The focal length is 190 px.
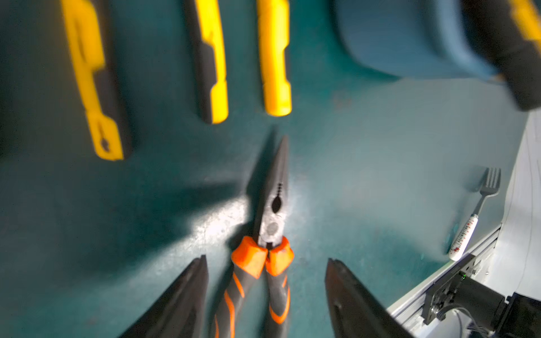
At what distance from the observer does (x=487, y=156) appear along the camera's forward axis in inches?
13.46

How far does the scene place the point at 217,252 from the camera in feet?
0.41

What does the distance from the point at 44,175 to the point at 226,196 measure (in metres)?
0.08

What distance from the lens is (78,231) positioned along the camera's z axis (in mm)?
87

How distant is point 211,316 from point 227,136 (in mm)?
117

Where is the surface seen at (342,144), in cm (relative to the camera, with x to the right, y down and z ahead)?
(6.3, -1.5, 15.8)

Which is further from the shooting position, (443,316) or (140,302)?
(443,316)

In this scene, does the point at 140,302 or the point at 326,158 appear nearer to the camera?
the point at 140,302

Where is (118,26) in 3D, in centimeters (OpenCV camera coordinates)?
(-6.3, -5.4, 8.0)

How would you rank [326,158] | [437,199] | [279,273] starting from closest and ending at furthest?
[279,273], [326,158], [437,199]

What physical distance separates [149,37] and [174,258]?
108 millimetres

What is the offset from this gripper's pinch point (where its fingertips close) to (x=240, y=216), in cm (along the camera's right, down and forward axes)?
(-1.8, -1.7, 3.1)

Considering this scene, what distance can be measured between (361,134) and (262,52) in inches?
4.34

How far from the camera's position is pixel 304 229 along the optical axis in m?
0.16

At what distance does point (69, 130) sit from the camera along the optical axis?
79 mm

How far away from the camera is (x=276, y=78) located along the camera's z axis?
103 mm

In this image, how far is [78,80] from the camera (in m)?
0.07

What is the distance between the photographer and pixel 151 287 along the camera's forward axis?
10.8 centimetres

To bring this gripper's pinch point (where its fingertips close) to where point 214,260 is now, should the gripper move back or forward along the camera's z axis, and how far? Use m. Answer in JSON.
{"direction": "forward", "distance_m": 0.029}

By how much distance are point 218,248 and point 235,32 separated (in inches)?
4.74

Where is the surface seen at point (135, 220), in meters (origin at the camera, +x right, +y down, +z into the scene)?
(-0.067, 0.027, 0.097)

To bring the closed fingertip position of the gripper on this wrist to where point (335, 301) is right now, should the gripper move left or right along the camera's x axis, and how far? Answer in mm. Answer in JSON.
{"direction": "right", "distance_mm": 30}

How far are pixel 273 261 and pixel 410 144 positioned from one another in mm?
193

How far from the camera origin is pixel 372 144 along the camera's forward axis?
6.94 inches

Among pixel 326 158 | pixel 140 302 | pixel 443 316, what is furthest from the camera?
pixel 443 316

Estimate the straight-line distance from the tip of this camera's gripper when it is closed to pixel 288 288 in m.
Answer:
0.06

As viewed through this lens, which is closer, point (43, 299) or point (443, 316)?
point (43, 299)
